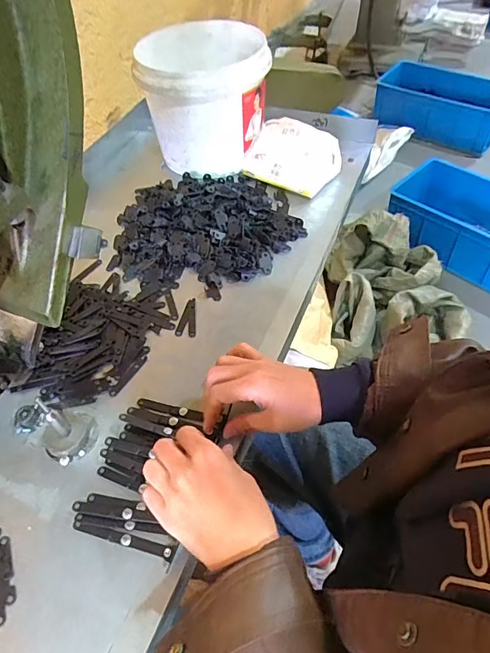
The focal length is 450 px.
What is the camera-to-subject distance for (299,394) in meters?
0.37

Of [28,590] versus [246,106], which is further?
[246,106]

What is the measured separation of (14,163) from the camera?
269mm

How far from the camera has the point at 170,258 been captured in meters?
0.56

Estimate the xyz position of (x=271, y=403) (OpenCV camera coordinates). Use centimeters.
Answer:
(2.2, 6.5, 37.4)

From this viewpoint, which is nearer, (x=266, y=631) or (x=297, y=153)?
(x=266, y=631)

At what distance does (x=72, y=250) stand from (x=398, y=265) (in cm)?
137.1

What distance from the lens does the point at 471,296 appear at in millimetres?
1570

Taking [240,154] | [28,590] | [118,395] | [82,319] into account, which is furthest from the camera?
[240,154]

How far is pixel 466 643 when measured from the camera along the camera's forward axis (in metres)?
0.18

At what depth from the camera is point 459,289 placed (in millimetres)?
1574

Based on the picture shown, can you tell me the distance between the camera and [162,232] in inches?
23.12

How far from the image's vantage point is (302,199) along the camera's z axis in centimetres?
63.1

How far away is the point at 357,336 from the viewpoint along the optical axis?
132.4cm

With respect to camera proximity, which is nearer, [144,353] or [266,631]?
[266,631]

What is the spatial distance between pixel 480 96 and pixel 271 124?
198.2 centimetres

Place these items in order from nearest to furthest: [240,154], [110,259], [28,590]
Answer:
[28,590] < [110,259] < [240,154]

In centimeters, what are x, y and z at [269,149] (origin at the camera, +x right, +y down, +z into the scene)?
(3.5, -25.3, 63.7)

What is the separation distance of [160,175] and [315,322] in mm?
790

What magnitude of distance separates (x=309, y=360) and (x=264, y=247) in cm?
76.9

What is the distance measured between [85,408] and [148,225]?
0.27 meters

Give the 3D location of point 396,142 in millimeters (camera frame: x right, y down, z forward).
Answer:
(698, -845, 2053)

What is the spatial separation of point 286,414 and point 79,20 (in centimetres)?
171.8
